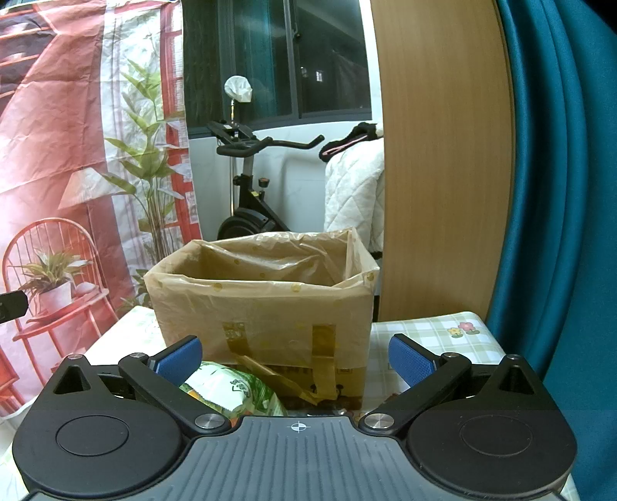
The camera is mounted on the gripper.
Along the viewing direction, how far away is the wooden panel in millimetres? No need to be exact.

557 millimeters

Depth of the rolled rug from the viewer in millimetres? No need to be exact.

not visible

